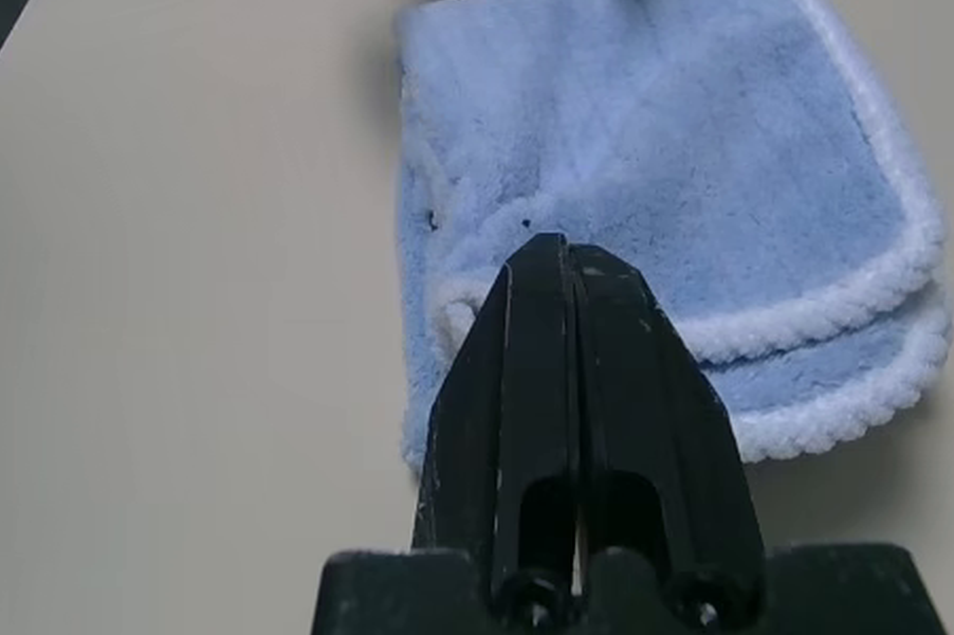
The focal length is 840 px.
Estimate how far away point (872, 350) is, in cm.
16.9
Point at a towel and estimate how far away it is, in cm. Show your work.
Pixel: (690, 119)
Edges: (398, 222), (937, 205)
Apparent span = √((937 - 398)² + (222 - 205)²) = 539 px
True span ≈ 13.1 cm
Distance = focal length · true span / apparent span = 840 · 13.1 / 539 = 20.4 cm
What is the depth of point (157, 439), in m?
0.184
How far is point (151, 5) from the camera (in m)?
0.302
